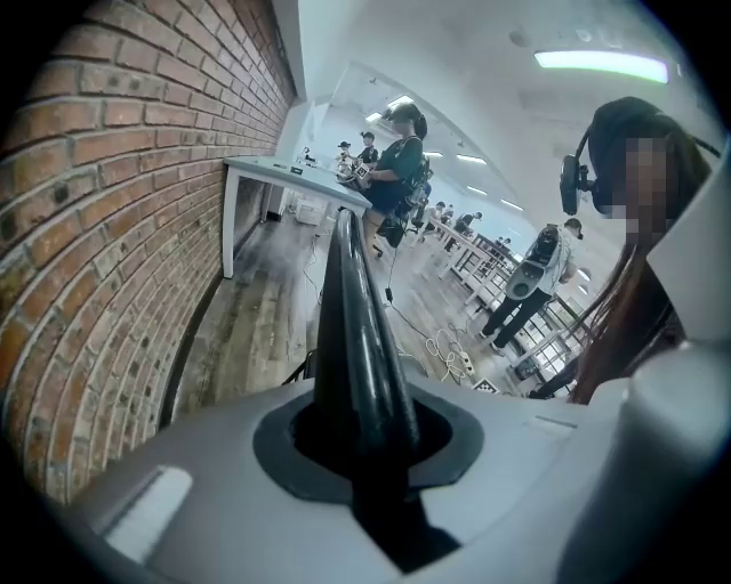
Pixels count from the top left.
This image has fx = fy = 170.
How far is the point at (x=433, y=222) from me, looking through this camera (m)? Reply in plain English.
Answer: The point at (x=433, y=222) sits about 3.374 meters away.
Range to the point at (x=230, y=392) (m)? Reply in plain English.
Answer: Somewhere near 0.560 meters.
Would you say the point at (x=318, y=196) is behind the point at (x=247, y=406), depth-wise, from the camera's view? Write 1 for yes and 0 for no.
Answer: 1
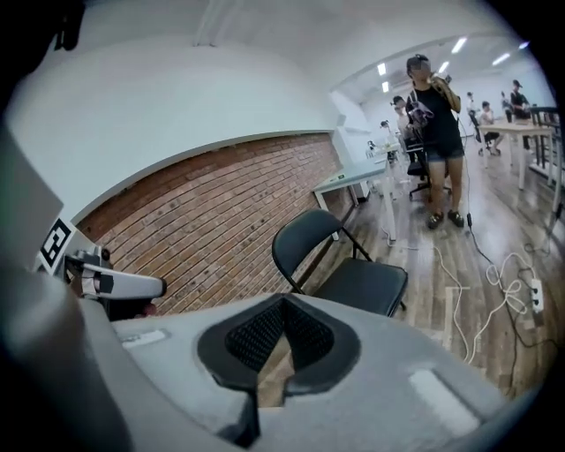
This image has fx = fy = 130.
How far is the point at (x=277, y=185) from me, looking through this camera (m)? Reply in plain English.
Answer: The point at (x=277, y=185) sits about 1.203 meters away.
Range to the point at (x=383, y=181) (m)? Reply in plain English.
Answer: Somewhere near 0.975 meters.
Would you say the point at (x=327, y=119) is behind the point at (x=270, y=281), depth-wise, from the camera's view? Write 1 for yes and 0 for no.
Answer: 1
